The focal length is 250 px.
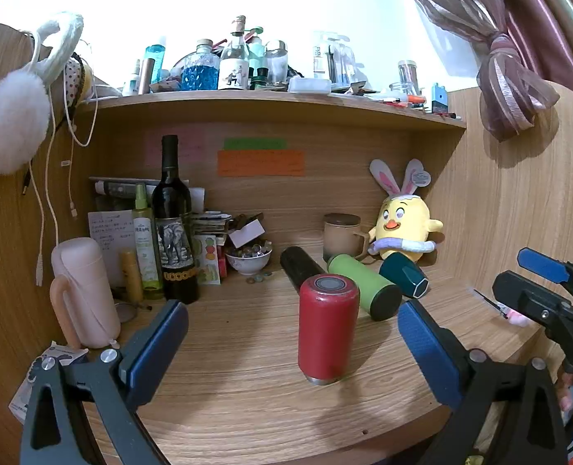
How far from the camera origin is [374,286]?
1.243 ft

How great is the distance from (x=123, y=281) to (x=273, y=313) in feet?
0.971

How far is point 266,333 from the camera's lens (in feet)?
1.184

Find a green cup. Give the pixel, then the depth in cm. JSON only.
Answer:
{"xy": [366, 285], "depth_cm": 39.3}

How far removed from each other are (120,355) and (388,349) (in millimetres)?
340

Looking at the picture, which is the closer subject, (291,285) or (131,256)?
(131,256)

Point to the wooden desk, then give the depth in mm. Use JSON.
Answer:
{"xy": [232, 376], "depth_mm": 271}

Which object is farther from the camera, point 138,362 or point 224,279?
point 224,279

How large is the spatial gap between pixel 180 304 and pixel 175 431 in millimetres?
197

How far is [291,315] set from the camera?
0.411 meters

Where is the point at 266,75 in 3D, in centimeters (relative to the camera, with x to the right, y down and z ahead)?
(-4.1, -30.1, 41.8)

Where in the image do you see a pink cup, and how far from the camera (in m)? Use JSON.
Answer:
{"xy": [86, 293], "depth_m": 0.248}

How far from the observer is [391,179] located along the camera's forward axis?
0.622m

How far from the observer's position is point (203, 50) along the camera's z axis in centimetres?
33.8

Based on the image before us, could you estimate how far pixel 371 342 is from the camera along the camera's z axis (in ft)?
1.086

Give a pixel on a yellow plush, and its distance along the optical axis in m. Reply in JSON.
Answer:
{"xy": [403, 227], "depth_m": 0.551}

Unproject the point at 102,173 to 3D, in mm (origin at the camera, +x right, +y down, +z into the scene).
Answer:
(-392, -123, 424)

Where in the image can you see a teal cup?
(403,279)

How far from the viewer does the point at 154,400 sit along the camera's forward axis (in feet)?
0.698

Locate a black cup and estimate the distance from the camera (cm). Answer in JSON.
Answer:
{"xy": [300, 266], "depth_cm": 46.8}

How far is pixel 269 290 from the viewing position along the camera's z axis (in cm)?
49.6

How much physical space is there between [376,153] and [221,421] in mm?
675

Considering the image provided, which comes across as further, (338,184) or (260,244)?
(338,184)
